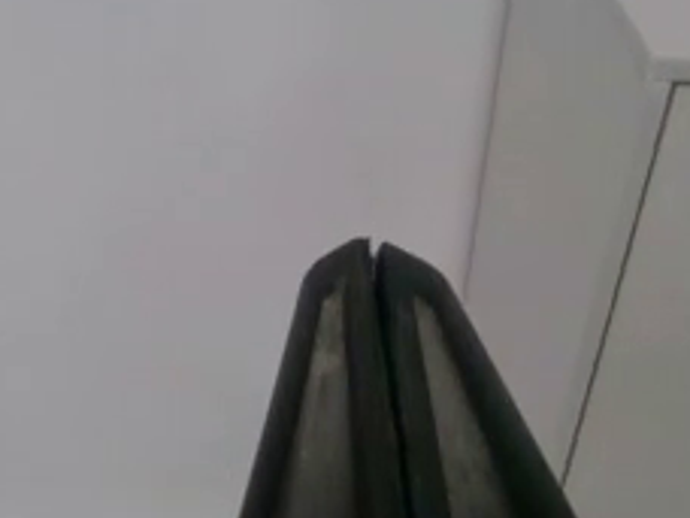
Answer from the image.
<question>Distance from camera to the point at x=74, y=319: does it exceed 40 cm? Answer yes or no.</question>
<answer>yes</answer>
<question>From this vantage point, how far off is the point at x=107, y=280 in centimetres? Tell me briefly.</question>
<answer>In this image, the depth of the point at x=107, y=280 is roughly 79.4 cm.</answer>
<question>Let me know the depth of the point at x=649, y=46. Answer in centimetres. Tell me briefly.</question>
<answer>Relative to the camera, the point at x=649, y=46 sits at a depth of 39.1 cm.</answer>
